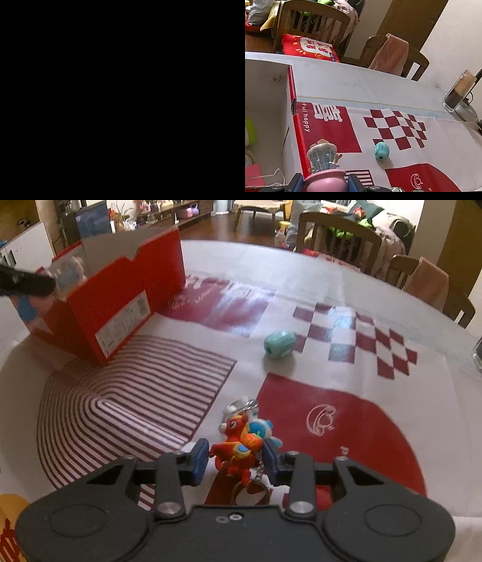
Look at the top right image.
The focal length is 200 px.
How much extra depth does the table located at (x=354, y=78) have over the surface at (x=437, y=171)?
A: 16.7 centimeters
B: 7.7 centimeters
A

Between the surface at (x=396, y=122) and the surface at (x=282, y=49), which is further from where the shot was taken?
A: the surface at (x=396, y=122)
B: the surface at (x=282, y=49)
B

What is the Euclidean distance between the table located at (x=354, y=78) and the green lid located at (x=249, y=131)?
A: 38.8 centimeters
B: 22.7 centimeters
A

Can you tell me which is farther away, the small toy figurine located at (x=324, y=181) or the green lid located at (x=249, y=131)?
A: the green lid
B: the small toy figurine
A

